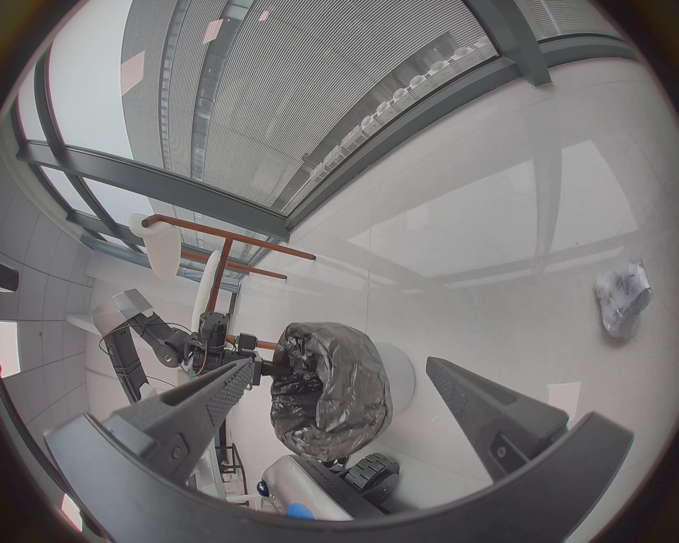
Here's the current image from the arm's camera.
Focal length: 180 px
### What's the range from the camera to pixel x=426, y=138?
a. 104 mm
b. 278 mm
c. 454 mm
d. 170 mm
c. 454 mm

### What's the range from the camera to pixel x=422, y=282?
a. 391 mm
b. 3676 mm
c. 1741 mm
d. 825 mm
a. 391 mm

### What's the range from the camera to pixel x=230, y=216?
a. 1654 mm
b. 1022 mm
b. 1022 mm

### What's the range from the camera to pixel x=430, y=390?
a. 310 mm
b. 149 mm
a. 310 mm

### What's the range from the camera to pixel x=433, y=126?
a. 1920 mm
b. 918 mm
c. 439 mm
c. 439 mm

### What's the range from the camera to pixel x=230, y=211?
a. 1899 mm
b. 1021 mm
b. 1021 mm

